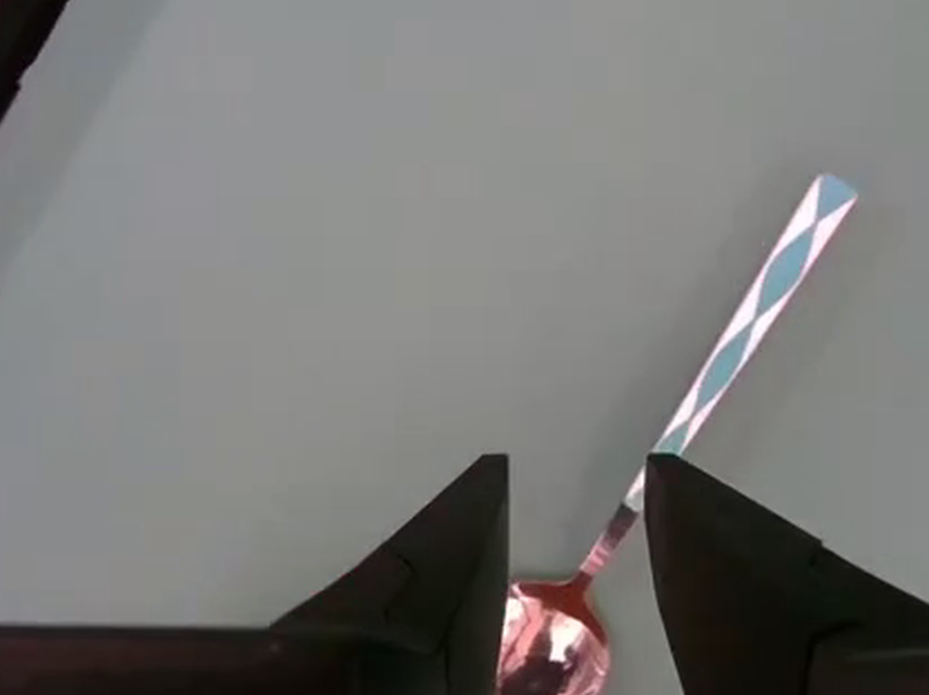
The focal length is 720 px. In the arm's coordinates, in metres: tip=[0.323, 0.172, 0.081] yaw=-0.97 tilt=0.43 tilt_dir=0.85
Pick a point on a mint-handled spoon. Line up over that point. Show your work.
Mint-handled spoon: pixel (725, 361)
Spot straight below the gripper: (584, 445)
Gap right in the image: about 0.040 m
Gap up in the image: about 0.023 m
Image right, in the arm's axes = (cos(yaw), sin(yaw)) = (cos(-0.97), sin(-0.97)) = (0.565, -0.825)
Image up, in the arm's axes = (-sin(yaw), cos(yaw)) = (0.825, 0.565)
Move = gap right * image right + gap up * image up = 0.040 * (0.565, -0.825) + 0.023 * (0.825, 0.565) = (0.042, -0.020) m
Goal = tip + move = (0.323, 0.172) + (0.042, -0.020) = (0.365, 0.152) m
Distance to move = sqrt(0.042^2 + (-0.020)^2) = 0.047 m
Lined up to begin with (within 0.02 m)? 0.047 >= 0.02, so no
